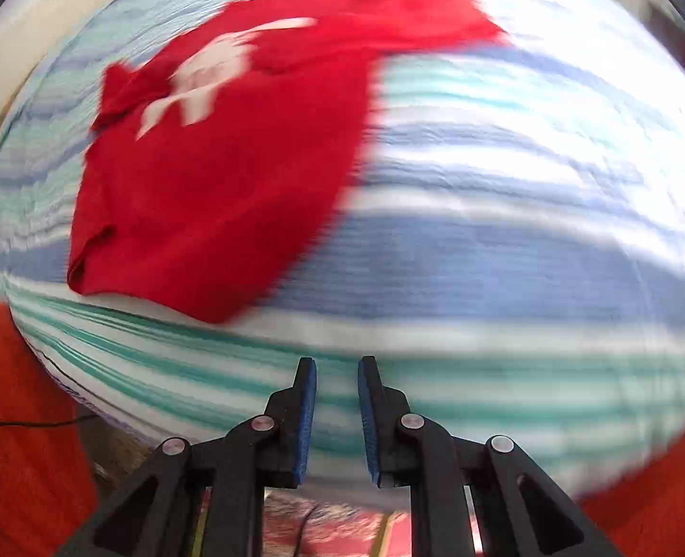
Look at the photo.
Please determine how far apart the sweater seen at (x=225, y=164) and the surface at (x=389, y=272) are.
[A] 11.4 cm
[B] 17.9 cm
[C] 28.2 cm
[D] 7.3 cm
A
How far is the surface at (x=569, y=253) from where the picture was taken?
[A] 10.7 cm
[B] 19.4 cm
A
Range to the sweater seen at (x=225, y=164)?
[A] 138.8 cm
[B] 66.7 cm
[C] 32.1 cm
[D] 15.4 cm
D
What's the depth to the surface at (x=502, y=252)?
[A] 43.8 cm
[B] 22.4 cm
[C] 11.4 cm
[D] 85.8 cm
C
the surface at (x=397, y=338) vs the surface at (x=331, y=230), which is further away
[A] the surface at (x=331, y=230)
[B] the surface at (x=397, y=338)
A
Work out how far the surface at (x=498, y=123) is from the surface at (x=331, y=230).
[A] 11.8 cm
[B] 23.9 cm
A
